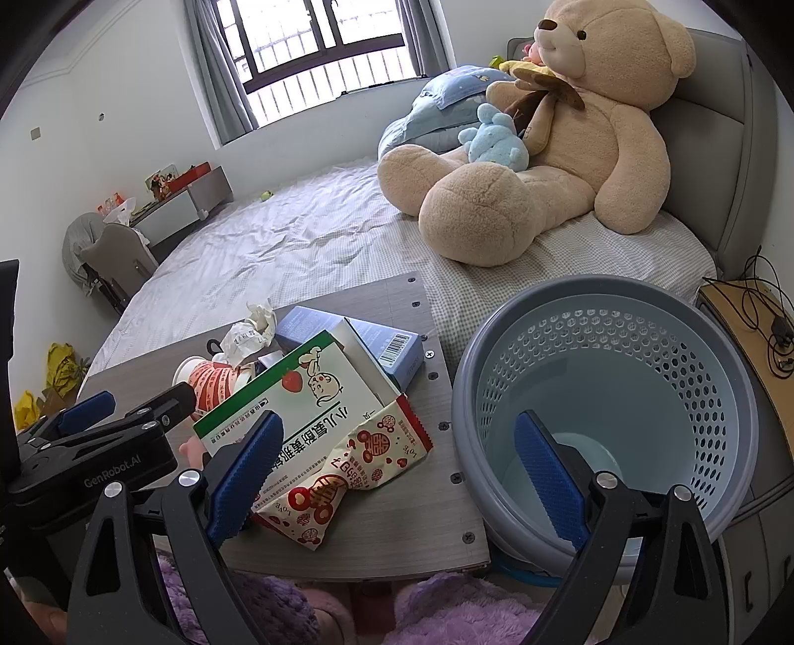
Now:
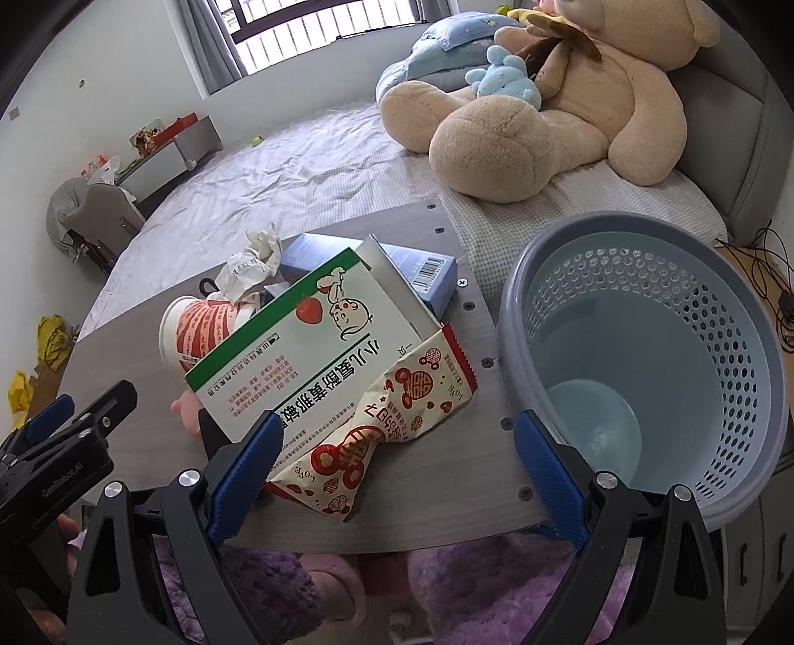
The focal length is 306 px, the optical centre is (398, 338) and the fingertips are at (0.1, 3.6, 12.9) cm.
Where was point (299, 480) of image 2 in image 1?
[278, 513]
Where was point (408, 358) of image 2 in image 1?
[368, 423]
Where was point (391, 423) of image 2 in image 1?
[353, 474]
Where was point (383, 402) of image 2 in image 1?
[346, 456]
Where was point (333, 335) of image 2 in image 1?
[310, 402]
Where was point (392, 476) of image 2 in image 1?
[356, 517]
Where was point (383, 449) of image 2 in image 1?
[350, 495]
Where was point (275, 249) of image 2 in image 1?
[270, 323]
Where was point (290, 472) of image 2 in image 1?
[271, 507]
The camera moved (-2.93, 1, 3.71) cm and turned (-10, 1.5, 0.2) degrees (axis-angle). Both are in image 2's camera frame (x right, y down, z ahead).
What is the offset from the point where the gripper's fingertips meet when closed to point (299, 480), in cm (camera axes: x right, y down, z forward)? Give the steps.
In image 1: (278, 513)
Lens distortion: too large to triangulate
Depth by eye: about 13.0 cm
Right of the camera: about -4.8 cm
Down from the camera: about 6.8 cm
Offset = (right, down, depth) - fingertips = (-4.8, 6.8, 13.0) - (0.1, 3.6, 12.9) = (-4.9, 3.2, 0.1) cm
Is that point where the fingertips would close? no
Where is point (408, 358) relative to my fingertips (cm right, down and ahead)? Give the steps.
In image 1: (368, 423)
Lens distortion: small
Corrected for the turn = (368, 423) rotated by (10, -1.5, -0.2) degrees = (361, 368)
Disparity in x = 361 - 408 = -47 px
Pixels from centre = 361 - 398 = -37 px
Depth = (focal length * move right - pixels from centre * move ahead) / disparity = (306 * (-2.93) - (-37) * 3.71) / (-47) = (-896.58 - (-137.27)) / (-47) = -759.31 / (-47) = 16.2 cm
Right of the camera = (x - centre x) * depth / focal length = (408 - 398) * 16.2 / 306 = 0.5 cm
Down from the camera = (y - centre y) * depth / focal length = (358 - 338) * 16.2 / 306 = 1.1 cm
Offset = (right, down, depth) - fingertips = (0.5, 1.1, 16.2) - (0.1, 3.6, 12.9) = (0.4, -2.5, 3.3) cm
Is that point where the fingertips would close? no
